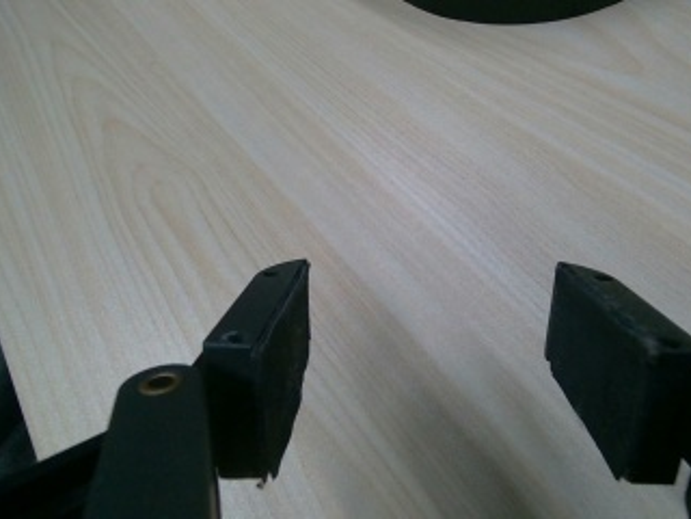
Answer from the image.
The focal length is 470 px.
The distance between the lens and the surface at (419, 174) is 17 cm.
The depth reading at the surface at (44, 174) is 21 cm.
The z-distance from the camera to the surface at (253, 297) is 8 cm.
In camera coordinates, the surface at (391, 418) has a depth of 13 cm.
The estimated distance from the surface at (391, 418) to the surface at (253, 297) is 7 cm.
